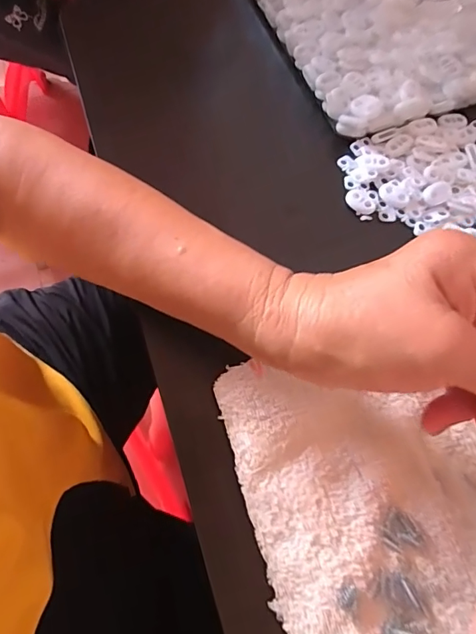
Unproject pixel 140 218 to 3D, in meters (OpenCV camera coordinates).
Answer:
(-0.056, -0.057, 0.243)

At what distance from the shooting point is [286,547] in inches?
10.85

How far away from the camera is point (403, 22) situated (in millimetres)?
386

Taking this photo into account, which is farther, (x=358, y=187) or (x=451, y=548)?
(x=358, y=187)

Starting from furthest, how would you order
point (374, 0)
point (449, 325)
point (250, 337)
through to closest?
point (374, 0) > point (250, 337) > point (449, 325)

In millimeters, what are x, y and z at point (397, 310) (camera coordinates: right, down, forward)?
(61, -7, 204)

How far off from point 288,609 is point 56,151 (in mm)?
279

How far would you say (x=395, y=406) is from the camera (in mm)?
305

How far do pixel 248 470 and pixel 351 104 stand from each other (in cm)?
28.0

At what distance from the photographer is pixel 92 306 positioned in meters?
0.52

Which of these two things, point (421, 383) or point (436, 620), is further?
point (436, 620)

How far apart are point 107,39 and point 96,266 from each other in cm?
31.3

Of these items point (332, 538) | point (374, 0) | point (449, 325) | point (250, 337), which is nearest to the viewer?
point (449, 325)

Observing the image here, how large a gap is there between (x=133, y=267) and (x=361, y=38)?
12.12 inches

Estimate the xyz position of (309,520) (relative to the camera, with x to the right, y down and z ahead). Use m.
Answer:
(0.031, 0.100, 0.276)

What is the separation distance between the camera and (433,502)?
0.960 feet

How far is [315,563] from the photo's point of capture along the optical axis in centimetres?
27.1

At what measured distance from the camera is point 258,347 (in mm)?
236

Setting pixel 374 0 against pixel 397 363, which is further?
pixel 374 0

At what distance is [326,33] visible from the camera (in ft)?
1.25

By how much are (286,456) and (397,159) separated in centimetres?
23.8

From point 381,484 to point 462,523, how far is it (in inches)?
1.72

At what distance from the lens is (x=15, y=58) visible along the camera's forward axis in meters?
0.72
